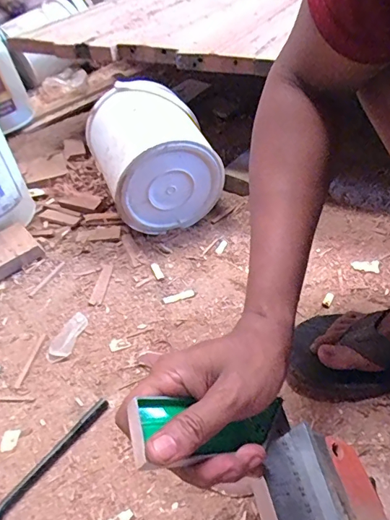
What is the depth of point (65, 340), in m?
0.58
